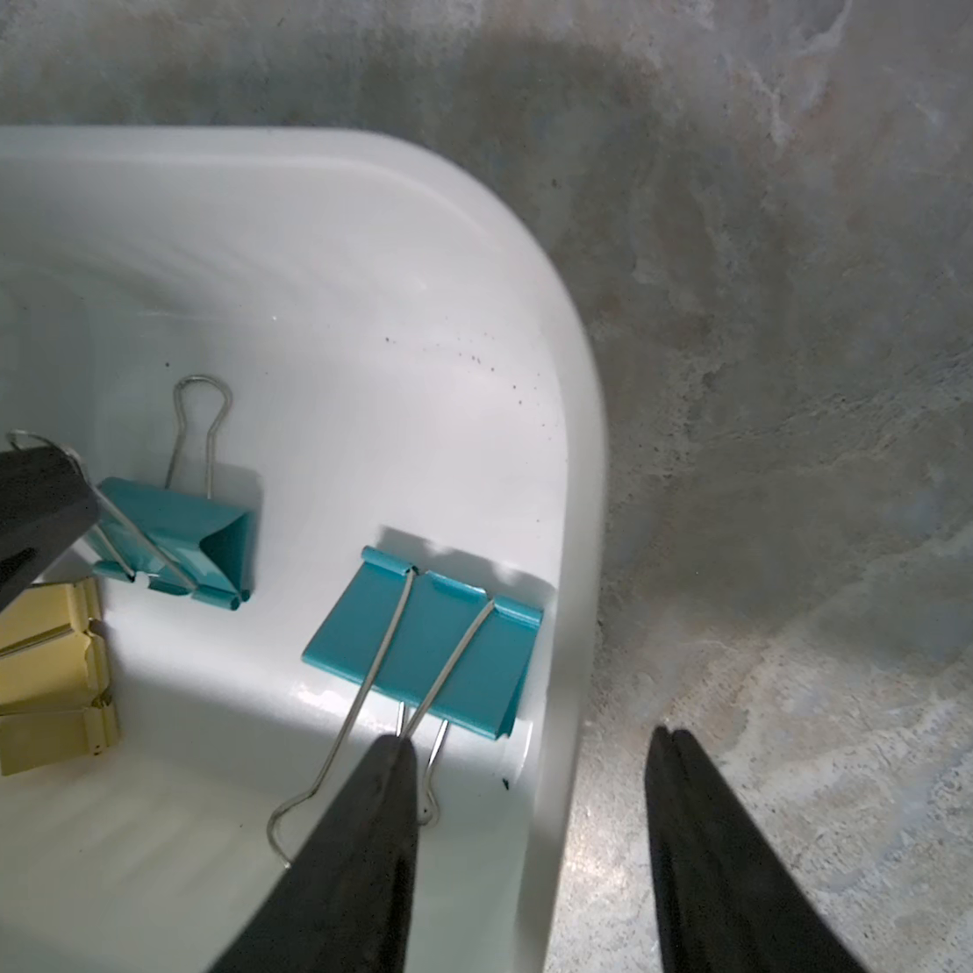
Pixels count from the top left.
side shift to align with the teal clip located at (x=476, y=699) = 1 cm left
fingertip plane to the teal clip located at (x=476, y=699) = 5 cm
